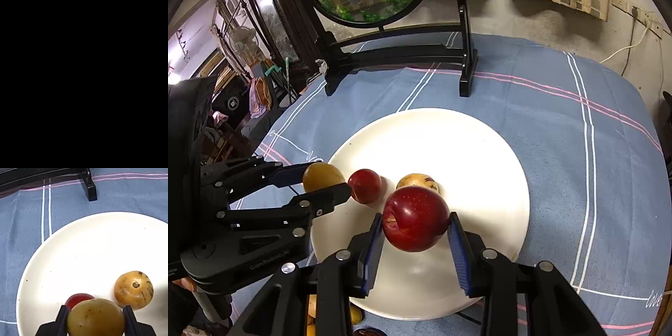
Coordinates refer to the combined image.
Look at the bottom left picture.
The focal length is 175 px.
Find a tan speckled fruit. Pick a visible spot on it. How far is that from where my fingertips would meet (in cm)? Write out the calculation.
Where the fingertips would meet: at (94, 310), depth ≈ 13.1 cm
Tan speckled fruit: at (133, 290), depth ≈ 18.6 cm
Forward = object depth - fingertip depth = 18.6 - 13.1 = 5.5 cm
Right of the fingertips ≈ 4.3 cm
Down from the fingertips ≈ -0.7 cm
Straight-line distance = √(forward² + right² + down²) = √(5.5² + 4.3² + (-0.7)²) = 7.0 cm
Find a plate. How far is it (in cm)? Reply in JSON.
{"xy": [95, 244], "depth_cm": 24.5}
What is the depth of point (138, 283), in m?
0.190
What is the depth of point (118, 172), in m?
0.353
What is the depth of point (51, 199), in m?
0.321
